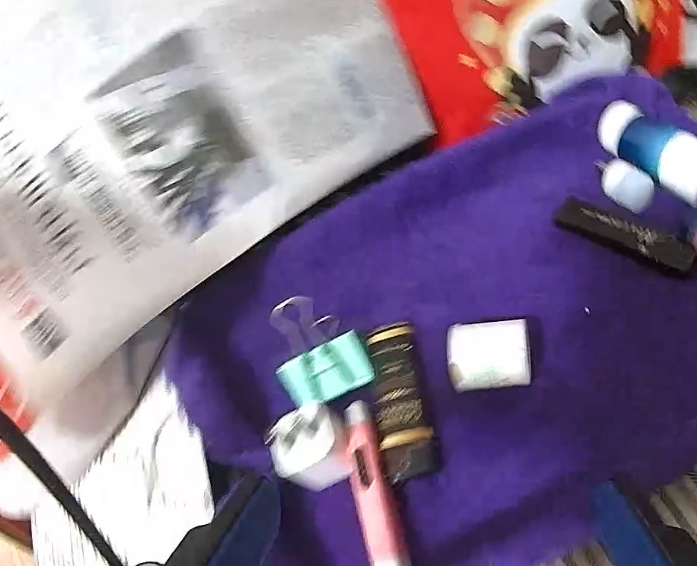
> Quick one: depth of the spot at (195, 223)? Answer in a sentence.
Its depth is about 25.4 cm.
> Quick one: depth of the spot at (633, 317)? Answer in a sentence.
Its depth is about 19.3 cm.
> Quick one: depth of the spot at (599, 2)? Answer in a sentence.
Its depth is about 23.8 cm.
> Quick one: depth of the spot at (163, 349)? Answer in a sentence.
Its depth is about 33.4 cm.
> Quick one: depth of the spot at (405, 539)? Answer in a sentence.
Its depth is about 17.2 cm.
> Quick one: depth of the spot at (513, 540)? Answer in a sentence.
Its depth is about 14.1 cm.
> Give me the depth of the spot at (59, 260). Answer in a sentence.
The camera is 21.2 cm from the spot at (59, 260).
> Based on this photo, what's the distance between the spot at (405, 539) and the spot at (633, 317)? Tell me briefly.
~15.3 cm
